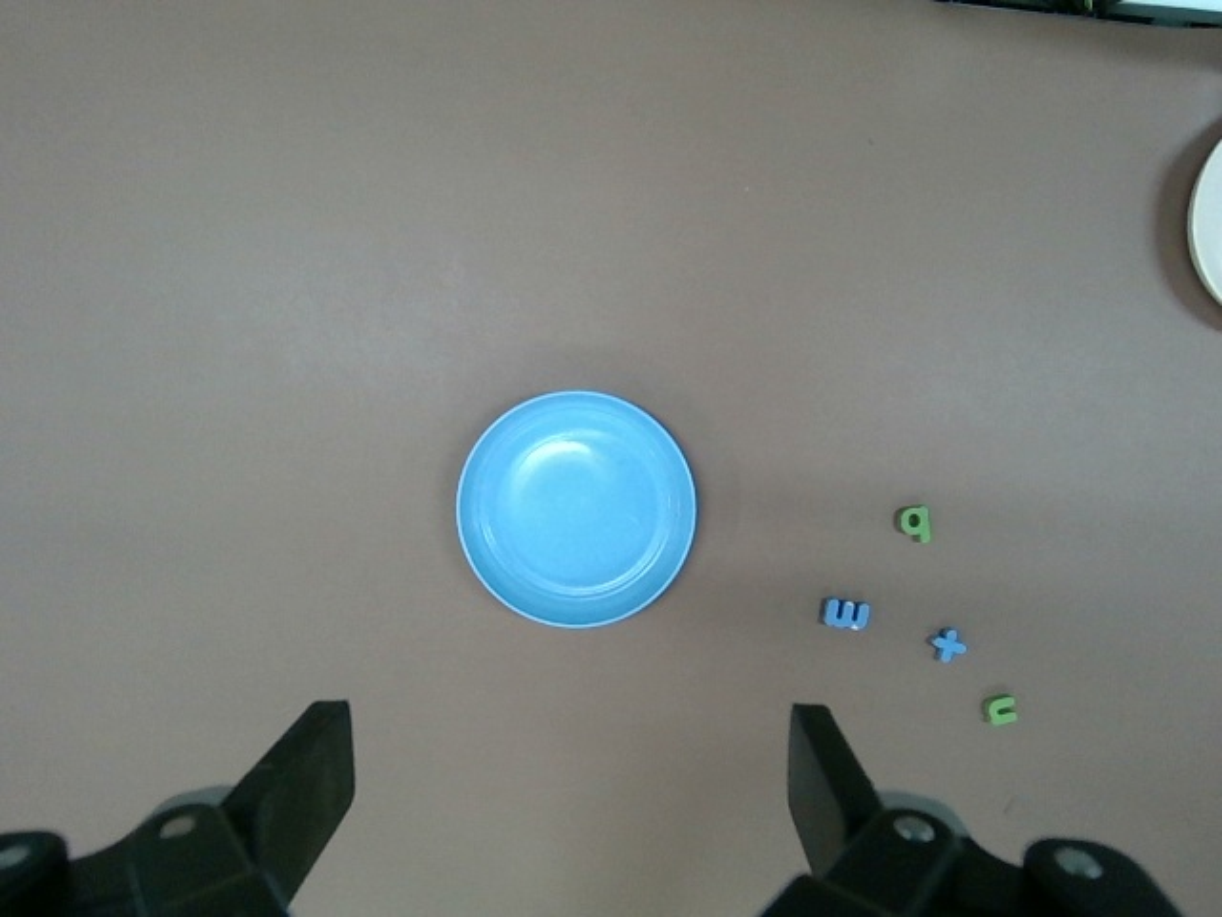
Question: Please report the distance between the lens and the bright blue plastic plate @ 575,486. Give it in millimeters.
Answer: About 635 mm.

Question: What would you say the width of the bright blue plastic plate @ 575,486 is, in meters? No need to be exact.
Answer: About 0.20 m across.

